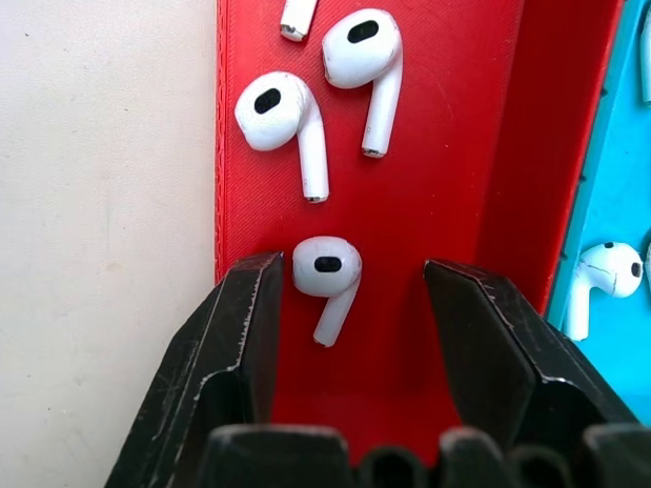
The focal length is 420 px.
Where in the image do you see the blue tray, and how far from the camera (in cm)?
[614, 180], 10.9 cm

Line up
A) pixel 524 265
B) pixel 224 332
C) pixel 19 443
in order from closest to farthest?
pixel 224 332 < pixel 524 265 < pixel 19 443

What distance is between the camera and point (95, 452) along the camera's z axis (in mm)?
116

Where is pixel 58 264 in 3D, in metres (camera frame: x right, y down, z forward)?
(-0.066, 0.005, 0.102)

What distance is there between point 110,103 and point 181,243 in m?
0.036

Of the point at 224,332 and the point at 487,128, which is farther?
the point at 487,128

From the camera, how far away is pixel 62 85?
0.092 m

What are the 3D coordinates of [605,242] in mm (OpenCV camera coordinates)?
(77, 0, 113)

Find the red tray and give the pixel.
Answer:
(456, 117)

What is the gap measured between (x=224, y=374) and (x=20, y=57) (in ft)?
0.278

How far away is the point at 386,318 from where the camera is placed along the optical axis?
112 mm

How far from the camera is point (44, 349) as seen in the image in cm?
10.7

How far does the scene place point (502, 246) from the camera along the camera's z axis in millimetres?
99

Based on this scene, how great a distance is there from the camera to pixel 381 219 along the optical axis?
0.105 meters

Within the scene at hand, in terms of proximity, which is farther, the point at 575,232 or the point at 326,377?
the point at 326,377

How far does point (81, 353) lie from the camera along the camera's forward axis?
0.109 m

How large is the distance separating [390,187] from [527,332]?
0.157 feet

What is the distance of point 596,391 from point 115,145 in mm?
106

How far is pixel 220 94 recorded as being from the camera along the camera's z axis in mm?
94
